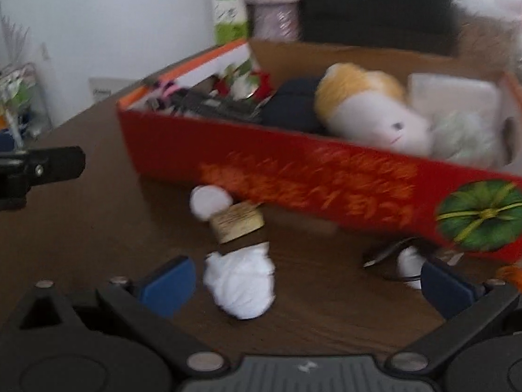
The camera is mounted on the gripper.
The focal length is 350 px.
<question>The yellow-and-white plush toy is the target. Does the white crumpled cloth located at x=243, y=279 need to go farther from the camera or closer to it to reach it? Answer with one word.</question>
<answer>Farther.</answer>
<question>If the camera stays put, does the yellow-and-white plush toy need to go right or left to end up horizontally centred?</question>
<answer>Left.</answer>
<question>To place the white round lid at the red cardboard box located at x=308, y=176, which direction across the image would it travel, left or right?</question>
<answer>Right.</answer>
<question>How must the white round lid located at x=210, y=202 translate in the camera frame (left/right, up/down, forward/back) to arrive where the tan labelled block located at x=235, y=223 is? I need it in inches.</question>
<answer>0.9 inches right, 0.5 inches down, 0.7 inches back.</answer>
<question>If the robot picked up the tan labelled block located at x=235, y=223 and carried it over to the yellow-and-white plush toy, would it move up or down in the image?</question>
<answer>Up.</answer>
<question>Is the white round lid narrow enough for the fingers, given they open to 0.5 inches? Reply YES or NO.</question>
<answer>NO.</answer>
